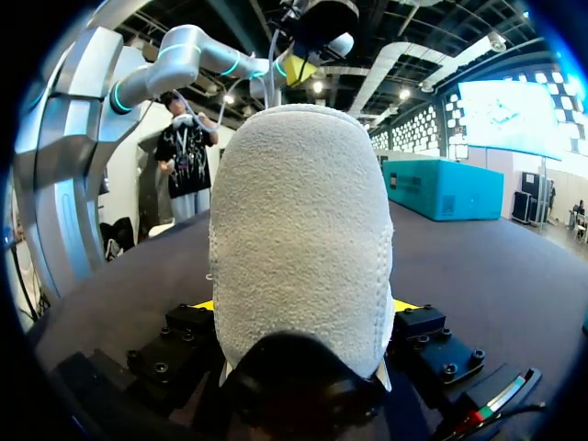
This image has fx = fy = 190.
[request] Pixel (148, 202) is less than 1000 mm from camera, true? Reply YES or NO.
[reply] NO
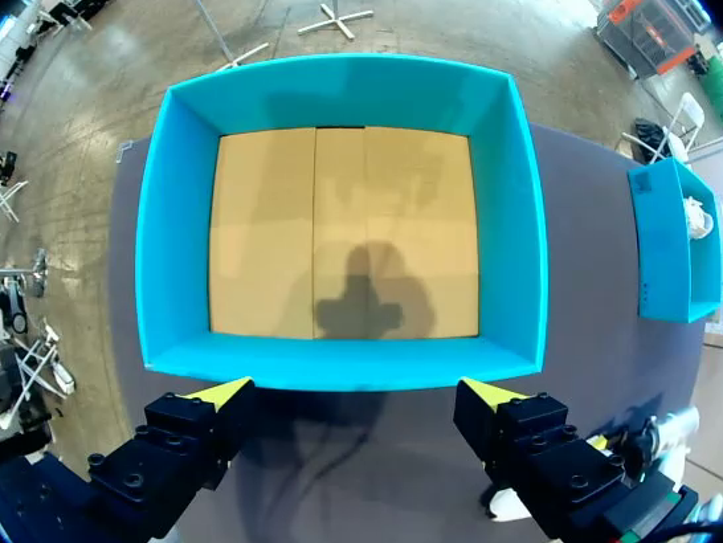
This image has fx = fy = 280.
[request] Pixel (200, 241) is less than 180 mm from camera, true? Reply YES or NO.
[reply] NO
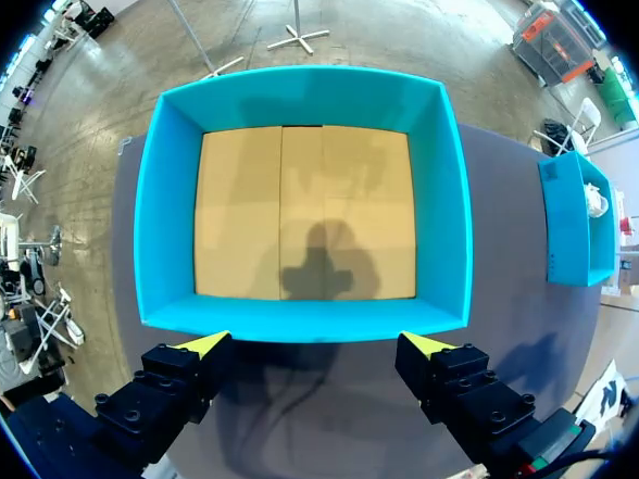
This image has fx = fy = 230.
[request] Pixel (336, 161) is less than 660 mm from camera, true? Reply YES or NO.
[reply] YES
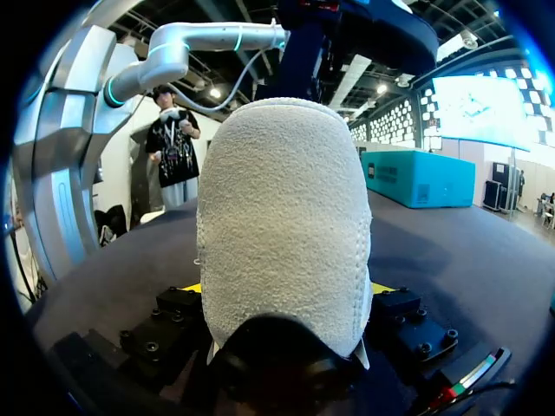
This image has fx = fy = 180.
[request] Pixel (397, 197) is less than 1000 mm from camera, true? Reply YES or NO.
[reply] YES
